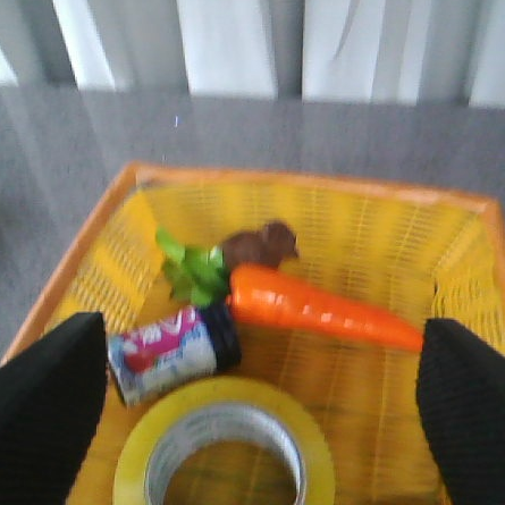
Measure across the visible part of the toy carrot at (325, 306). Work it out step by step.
True size ≈ 11.9 cm
Edges: (230, 290), (401, 319)
Apparent size = √((401 − 230)² + (319 − 290)²) = 173 px
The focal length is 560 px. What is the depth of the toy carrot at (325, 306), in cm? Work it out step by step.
Distance = focal length × true size / apparent size = 560 × 11.9 / 173 = 38.5 cm
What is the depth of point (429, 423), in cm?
10.7
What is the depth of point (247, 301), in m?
0.367
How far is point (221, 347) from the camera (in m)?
0.352
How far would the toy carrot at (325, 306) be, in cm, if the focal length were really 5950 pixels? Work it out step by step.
Distance = focal length × true size / apparent size = 5950 × 11.9 / 173 = 409.3 cm
